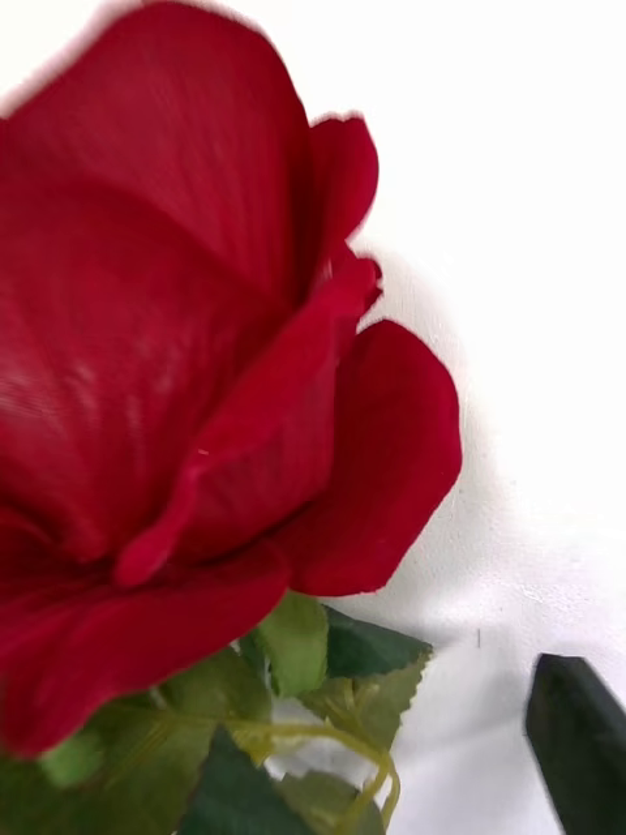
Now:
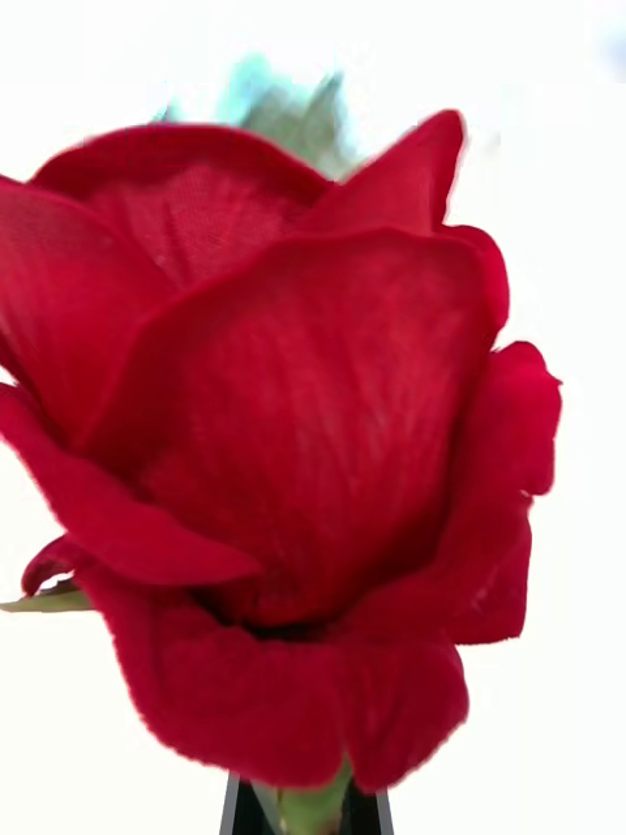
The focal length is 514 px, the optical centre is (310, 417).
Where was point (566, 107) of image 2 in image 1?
out of view
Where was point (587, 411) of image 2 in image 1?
out of view
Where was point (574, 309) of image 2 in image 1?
out of view
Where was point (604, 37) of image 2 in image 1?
out of view
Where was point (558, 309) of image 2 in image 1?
out of view
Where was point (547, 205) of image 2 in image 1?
out of view
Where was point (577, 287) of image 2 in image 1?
out of view
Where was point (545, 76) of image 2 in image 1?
out of view
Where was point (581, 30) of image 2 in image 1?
out of view
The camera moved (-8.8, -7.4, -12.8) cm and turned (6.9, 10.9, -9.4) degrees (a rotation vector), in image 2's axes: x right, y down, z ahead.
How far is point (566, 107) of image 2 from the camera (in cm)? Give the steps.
Same point in image 1: out of view, so can't triangulate
Depth ≈ 27.3 cm
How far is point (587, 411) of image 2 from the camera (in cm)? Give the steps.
Same point in image 1: out of view, so can't triangulate
Depth ≈ 25.7 cm
